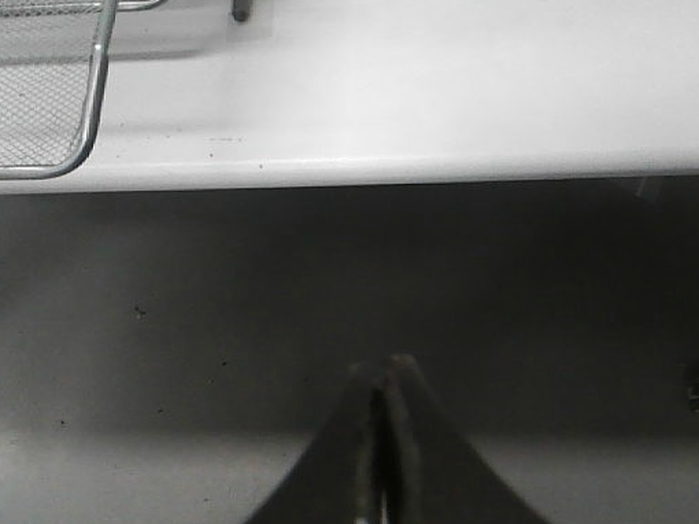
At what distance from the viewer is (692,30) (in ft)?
1.309

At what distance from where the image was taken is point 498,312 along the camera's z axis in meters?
1.082

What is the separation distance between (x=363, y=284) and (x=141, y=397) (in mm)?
405

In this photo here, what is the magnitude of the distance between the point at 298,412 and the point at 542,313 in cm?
41.8

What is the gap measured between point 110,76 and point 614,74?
1.046ft

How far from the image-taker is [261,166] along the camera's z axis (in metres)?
0.407

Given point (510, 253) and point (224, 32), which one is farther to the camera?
point (510, 253)

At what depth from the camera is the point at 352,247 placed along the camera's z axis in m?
1.155

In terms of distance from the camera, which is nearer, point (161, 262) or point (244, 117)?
point (244, 117)

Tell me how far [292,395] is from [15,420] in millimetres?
459

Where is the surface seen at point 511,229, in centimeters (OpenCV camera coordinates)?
(27.3, -5.4, 112.4)

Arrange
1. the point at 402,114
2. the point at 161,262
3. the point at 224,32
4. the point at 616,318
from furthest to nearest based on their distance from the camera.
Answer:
the point at 161,262
the point at 616,318
the point at 224,32
the point at 402,114

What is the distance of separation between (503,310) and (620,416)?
22.8cm

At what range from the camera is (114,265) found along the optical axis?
1219 millimetres

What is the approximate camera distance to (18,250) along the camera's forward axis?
1259 mm

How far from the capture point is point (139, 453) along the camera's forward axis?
3.617 ft

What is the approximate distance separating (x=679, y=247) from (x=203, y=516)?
2.796 feet

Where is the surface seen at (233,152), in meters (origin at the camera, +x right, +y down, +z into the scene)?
(-0.071, -0.067, 0.412)

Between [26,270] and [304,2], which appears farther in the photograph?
[26,270]

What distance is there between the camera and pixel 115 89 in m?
0.441

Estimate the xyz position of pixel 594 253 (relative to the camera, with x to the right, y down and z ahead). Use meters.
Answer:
(0.399, -0.015, 1.091)

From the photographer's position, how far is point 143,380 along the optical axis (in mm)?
1143

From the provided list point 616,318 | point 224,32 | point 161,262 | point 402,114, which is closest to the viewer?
point 402,114
